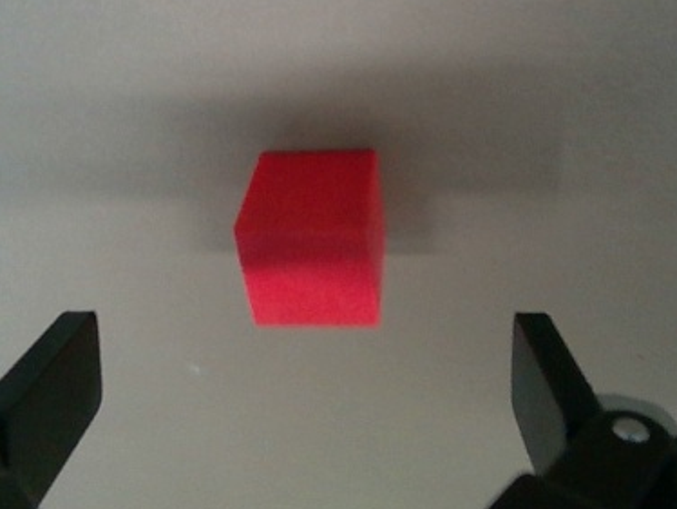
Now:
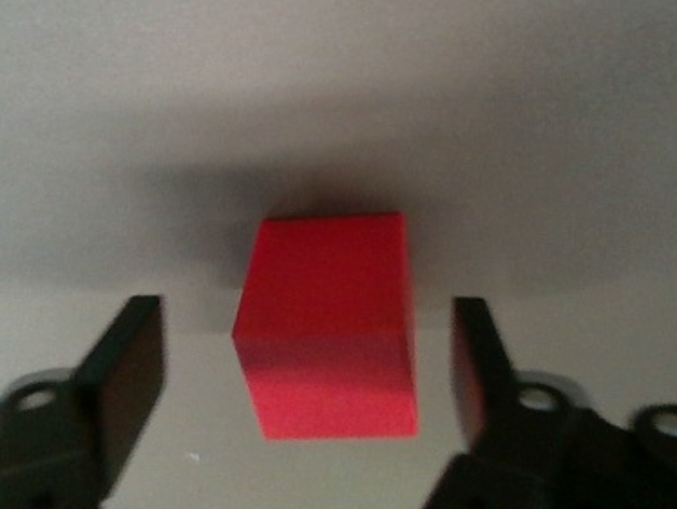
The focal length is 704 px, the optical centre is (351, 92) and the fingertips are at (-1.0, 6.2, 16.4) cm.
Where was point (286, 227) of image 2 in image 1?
[281, 157]
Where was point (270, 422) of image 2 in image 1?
[261, 309]
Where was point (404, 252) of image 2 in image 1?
[378, 179]
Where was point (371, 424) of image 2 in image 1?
[344, 314]
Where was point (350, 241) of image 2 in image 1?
[332, 165]
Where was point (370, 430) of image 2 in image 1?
[342, 319]
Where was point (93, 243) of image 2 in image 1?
[111, 163]
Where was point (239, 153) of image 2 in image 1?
[242, 93]
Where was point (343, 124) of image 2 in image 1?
[331, 71]
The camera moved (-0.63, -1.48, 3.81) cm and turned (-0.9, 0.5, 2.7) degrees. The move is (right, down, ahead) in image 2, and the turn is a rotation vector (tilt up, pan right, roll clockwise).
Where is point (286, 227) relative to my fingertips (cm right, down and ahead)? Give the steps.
Same point in image 1: (281, 157)
Lens distortion: small
With the camera's turn undone = (281, 157) rotated by (0.9, -0.5, -2.7) degrees = (278, 149)
Parallax in y = 149 - 227 = -78 px
Pixels from centre = 149 - 92 = 57 px
Depth = (focal length · move down - pixels from centre · move ahead) / parallax = (704 · (-1.48) - 57 · 3.81) / (-78) = (-1041.92 - 217.17) / (-78) = -1259.09 / (-78) = 16.1 cm
Right of the camera = (x - centre x) · depth / focal length = (286 - 351) · 16.1 / 704 = -1.5 cm
Down from the camera = (y - centre y) · depth / focal length = (227 - 92) · 16.1 / 704 = 3.1 cm
Offset = (right, down, depth) - fingertips = (-1.5, 3.1, 16.1) - (-1.0, 6.2, 16.4) = (-0.5, -3.1, -0.3) cm
Between the fingers? no
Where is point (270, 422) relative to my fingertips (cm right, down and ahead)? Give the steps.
Same point in image 1: (261, 309)
Lens distortion: small
With the camera's turn undone = (261, 309) rotated by (0.9, -0.5, -2.7) degrees = (265, 301)
Parallax in y = 301 - 422 = -121 px
Pixels from centre = 301 - 92 = 209 px
Depth = (focal length · move down - pixels from centre · move ahead) / parallax = (704 · (-1.48) - 209 · 3.81) / (-121) = (-1041.92 - 796.29) / (-121) = -1838.21 / (-121) = 15.2 cm
Right of the camera = (x - centre x) · depth / focal length = (270 - 351) · 15.2 / 704 = -1.7 cm
Down from the camera = (y - centre y) · depth / focal length = (422 - 92) · 15.2 / 704 = 7.1 cm
Offset = (right, down, depth) - fingertips = (-1.7, 7.1, 15.2) - (-1.0, 6.2, 16.4) = (-0.7, 0.9, -1.2) cm
Between the fingers? yes
